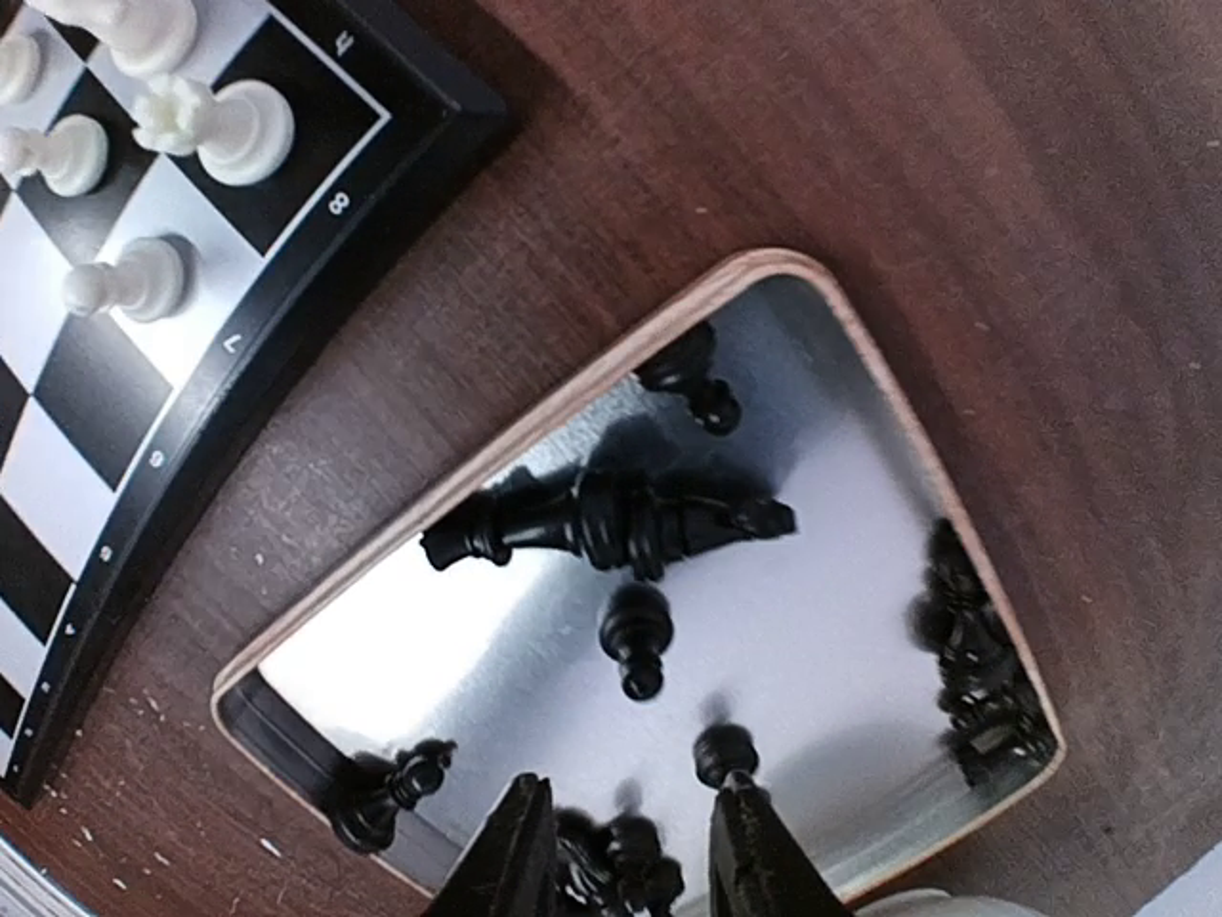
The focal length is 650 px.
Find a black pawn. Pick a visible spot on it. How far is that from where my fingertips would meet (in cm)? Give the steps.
Where the fingertips would meet: pixel (631, 801), depth ≈ 9.2 cm
Black pawn: pixel (638, 629), depth ≈ 12.9 cm
Ahead = object depth - fingertip depth = 12.9 - 9.2 = 3.7 cm
Right of the fingertips ≈ 0.2 cm
Down from the fingertips ≈ -1.9 cm
Total distance = sqrt(ahead^2 + right^2 + down^2) = sqrt(3.7^2 + 0.2^2 + (-1.9)^2) = 4.2 cm
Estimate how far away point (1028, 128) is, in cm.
10.8
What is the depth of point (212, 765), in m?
0.151
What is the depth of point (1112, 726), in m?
0.160
